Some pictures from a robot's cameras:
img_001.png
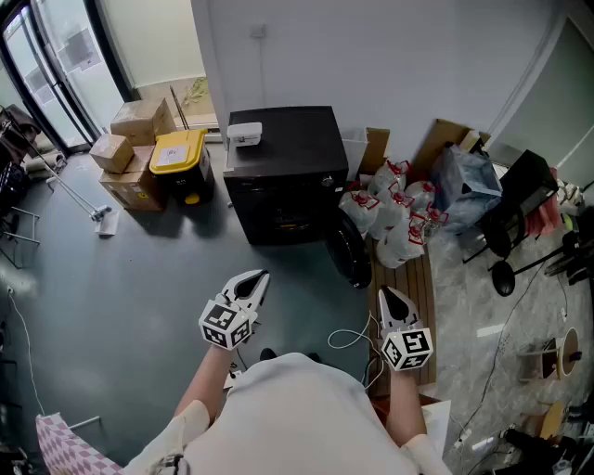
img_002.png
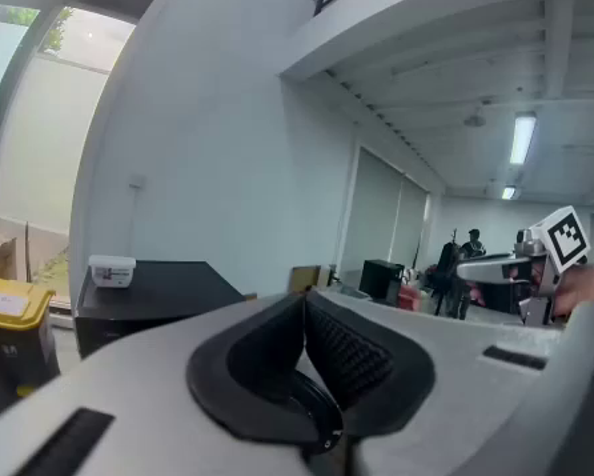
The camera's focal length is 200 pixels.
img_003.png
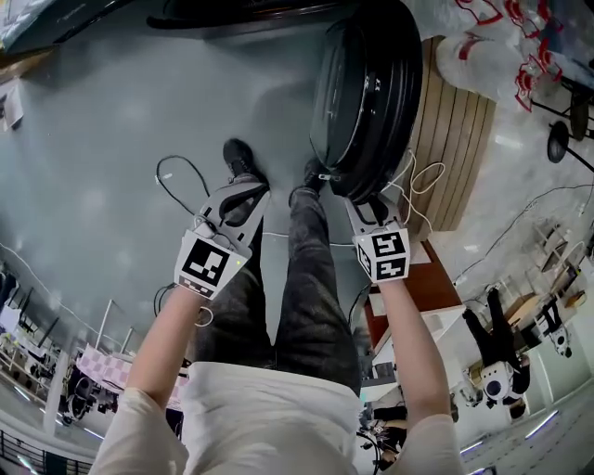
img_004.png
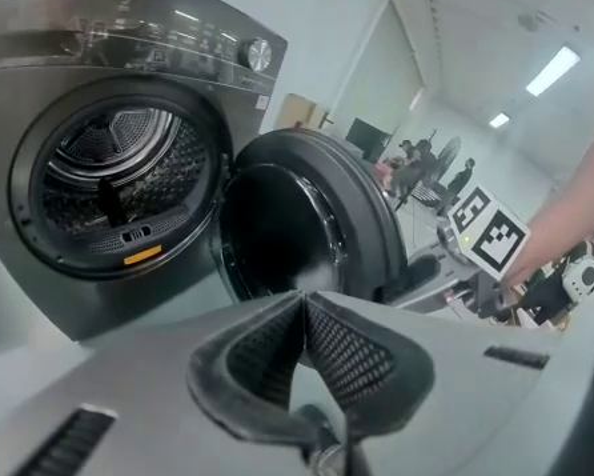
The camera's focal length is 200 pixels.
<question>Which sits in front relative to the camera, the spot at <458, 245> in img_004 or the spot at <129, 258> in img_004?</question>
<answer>The spot at <458, 245> in img_004</answer>
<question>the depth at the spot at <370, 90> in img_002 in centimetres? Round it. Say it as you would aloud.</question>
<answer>One hundred seventy-three centimetres</answer>
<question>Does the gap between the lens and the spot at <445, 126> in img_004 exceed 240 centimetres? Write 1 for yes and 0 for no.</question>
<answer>1</answer>
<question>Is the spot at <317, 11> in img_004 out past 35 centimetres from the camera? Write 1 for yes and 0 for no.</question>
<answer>1</answer>
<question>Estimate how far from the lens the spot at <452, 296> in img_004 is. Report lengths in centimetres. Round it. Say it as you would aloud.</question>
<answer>Twenty centimetres</answer>
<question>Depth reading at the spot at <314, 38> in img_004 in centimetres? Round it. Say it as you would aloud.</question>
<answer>One hundred two centimetres</answer>
